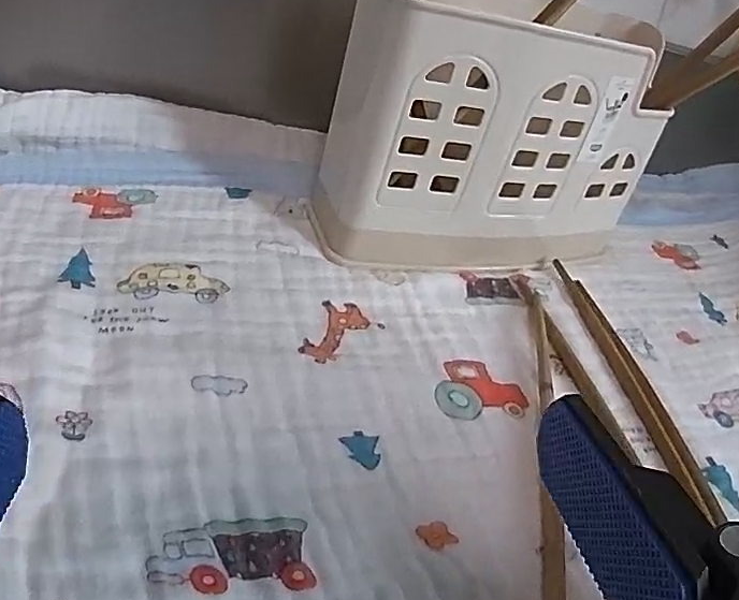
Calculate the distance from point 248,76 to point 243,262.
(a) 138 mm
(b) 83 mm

a

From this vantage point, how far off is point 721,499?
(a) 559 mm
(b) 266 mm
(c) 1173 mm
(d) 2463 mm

b

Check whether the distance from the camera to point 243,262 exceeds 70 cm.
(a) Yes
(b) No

b

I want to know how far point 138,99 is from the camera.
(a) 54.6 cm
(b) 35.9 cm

b

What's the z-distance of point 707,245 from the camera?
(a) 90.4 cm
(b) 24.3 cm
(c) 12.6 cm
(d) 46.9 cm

d

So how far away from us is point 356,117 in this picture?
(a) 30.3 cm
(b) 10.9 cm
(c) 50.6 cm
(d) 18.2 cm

a

